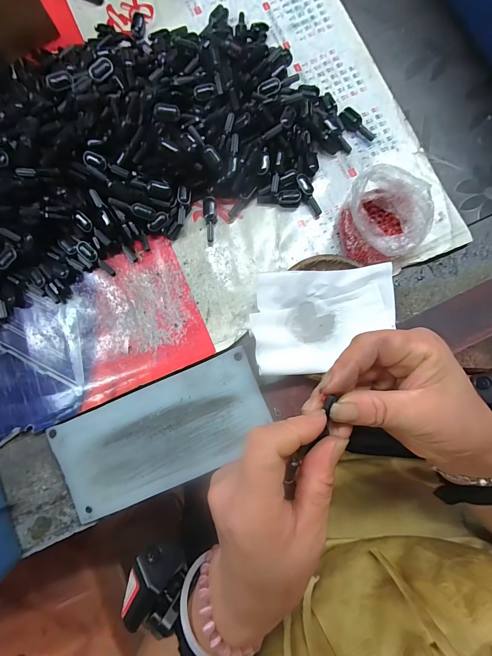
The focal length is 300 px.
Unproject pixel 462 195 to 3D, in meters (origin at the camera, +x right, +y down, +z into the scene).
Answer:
(0.219, -0.135, 0.303)

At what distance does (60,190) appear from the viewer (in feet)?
0.903

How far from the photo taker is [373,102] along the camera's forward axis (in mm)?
319

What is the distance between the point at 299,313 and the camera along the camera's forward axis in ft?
0.942

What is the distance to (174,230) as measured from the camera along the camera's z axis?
0.973 ft

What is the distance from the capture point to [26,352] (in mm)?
302

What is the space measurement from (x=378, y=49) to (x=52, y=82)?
335mm

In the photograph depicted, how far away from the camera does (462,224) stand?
0.295m

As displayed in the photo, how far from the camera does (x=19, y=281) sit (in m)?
0.298

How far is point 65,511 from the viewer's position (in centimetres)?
28.3

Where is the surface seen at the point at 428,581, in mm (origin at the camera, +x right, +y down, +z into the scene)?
(128, 177, 210)

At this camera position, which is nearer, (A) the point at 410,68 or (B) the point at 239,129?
(B) the point at 239,129

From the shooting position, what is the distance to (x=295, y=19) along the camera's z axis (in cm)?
33.3

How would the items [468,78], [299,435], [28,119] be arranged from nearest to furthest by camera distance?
[299,435] → [28,119] → [468,78]

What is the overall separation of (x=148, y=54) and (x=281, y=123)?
0.504 ft

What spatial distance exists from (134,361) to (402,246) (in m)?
0.273

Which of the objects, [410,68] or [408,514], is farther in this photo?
[410,68]

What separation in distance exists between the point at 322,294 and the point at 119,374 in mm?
211

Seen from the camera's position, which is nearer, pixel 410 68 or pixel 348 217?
pixel 348 217

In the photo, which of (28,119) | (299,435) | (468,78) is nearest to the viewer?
(299,435)

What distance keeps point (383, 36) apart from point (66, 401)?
0.510m

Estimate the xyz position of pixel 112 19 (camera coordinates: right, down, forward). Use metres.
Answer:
(-0.149, -0.345, 0.334)

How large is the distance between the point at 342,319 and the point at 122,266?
226 mm
